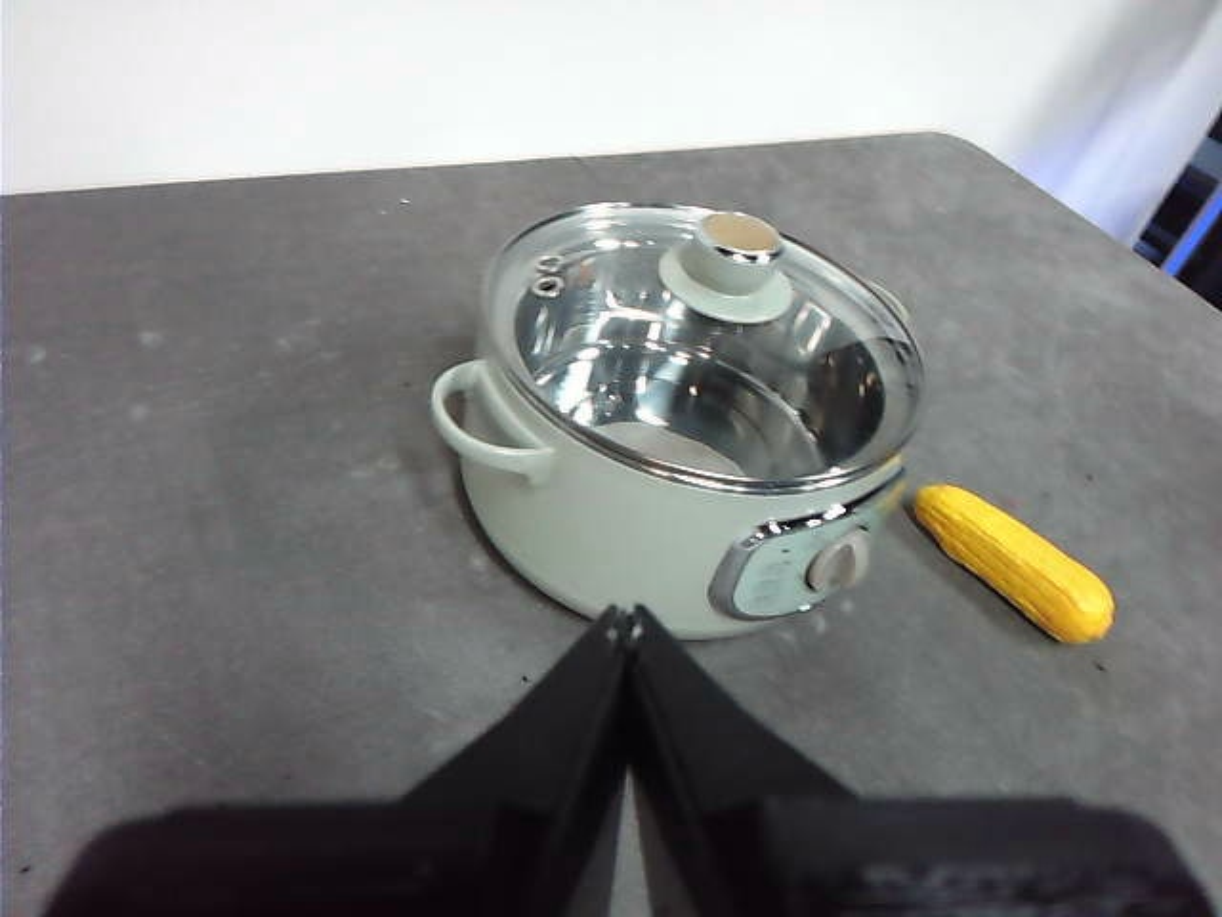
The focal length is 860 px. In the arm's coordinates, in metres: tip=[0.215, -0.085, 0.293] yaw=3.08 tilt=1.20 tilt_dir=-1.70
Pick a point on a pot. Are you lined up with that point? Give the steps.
Pot: at (631, 518)
Where the gripper would land if it went straight down: below the image
Offset right in the image ≈ 0.032 m
Offset up in the image ≈ 0.196 m
Image right, in the arm's axes = (cos(yaw), sin(yaw)) = (cos(3.08), sin(3.08)) = (-0.998, 0.062)
Image up, in the arm's axes = (-sin(yaw), cos(yaw)) = (-0.062, -0.998)
Move = offset right · image right + offset up · image up = 0.032 · (-0.998, 0.062) + 0.196 · (-0.062, -0.998) = (-0.044, -0.194) m
Goal = tip + move = (0.215, -0.085) + (-0.044, -0.194) = (0.171, -0.279) m
Distance to move = √((-0.044)² + (-0.194)²) = 0.199 m
Lined up (within 0.02 m)? 0.199 ≥ 0.02, so no
